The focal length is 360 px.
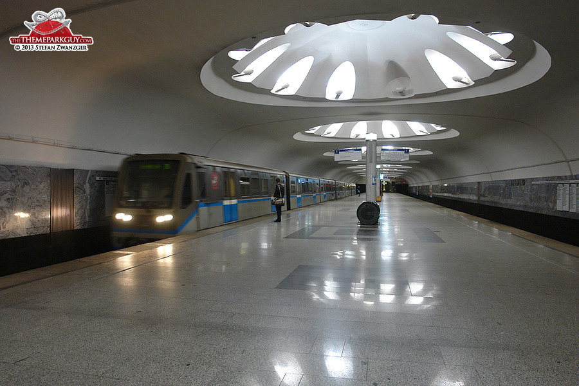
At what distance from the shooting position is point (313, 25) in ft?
31.9

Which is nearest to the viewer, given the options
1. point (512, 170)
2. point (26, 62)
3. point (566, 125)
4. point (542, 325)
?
point (542, 325)

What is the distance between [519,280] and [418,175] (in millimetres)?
50032

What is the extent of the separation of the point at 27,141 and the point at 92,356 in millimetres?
7778

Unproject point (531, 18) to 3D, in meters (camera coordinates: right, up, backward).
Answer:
(4.15, 3.00, -6.11)

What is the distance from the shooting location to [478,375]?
2.89 metres

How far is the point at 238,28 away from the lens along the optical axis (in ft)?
23.0

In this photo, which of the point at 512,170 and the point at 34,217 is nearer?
the point at 34,217

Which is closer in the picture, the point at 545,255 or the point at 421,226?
the point at 545,255

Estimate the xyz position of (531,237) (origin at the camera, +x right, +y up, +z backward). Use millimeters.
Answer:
(7456, -1380, -10961)

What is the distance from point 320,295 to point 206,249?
14.0 feet

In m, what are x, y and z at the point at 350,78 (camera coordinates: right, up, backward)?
(2.25, 4.22, -13.13)

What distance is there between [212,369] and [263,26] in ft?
20.2

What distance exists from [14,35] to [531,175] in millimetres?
18477

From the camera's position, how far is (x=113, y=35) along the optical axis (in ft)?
23.2

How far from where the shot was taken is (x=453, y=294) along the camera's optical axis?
4988 mm

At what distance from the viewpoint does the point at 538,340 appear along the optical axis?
139 inches

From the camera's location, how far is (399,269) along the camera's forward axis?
21.2ft

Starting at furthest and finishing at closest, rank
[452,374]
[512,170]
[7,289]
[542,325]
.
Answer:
[512,170], [7,289], [542,325], [452,374]

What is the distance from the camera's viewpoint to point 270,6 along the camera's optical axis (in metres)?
6.12

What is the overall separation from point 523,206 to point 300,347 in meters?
13.9

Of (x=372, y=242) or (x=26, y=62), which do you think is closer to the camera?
(x=26, y=62)

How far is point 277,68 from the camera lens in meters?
11.4
